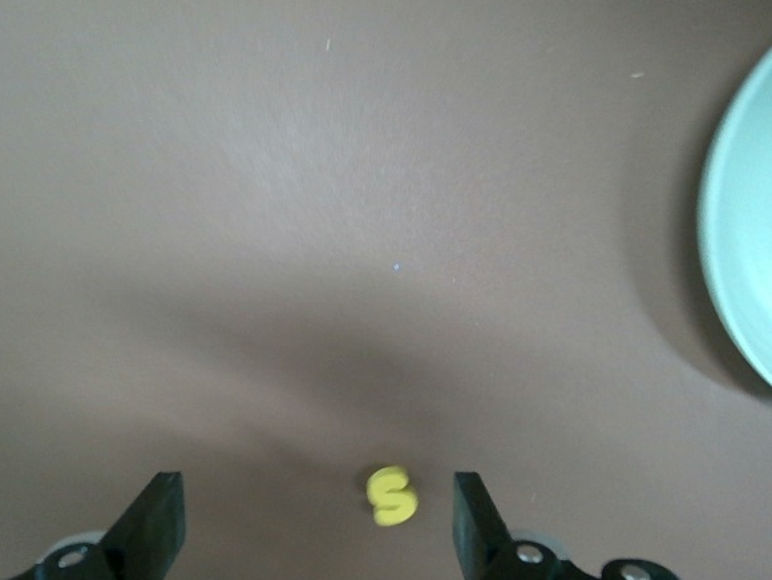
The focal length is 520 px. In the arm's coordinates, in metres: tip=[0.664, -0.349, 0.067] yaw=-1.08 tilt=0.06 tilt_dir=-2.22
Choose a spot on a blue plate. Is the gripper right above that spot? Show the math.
Blue plate: pixel (735, 208)
Spot straight below the gripper: (325, 403)
Error right in the picture ~ 0.183 m
Error up in the picture ~ 0.087 m
Picture right, in the arm's axes = (cos(yaw), sin(yaw)) = (cos(-1.08), sin(-1.08)) = (0.471, -0.882)
Picture up, in the arm's axes = (-sin(yaw), cos(yaw)) = (0.882, 0.471)
Move = error right * picture right + error up * picture up = 0.183 * (0.471, -0.882) + 0.087 * (0.882, 0.471) = (0.163, -0.120) m
Target = tip + move = (0.664, -0.349) + (0.163, -0.120) = (0.827, -0.469) m
Distance to move = sqrt(0.163**2 + (-0.120)**2) = 0.202 m
Lined up (within 0.02 m)? 0.202 >= 0.02, so no
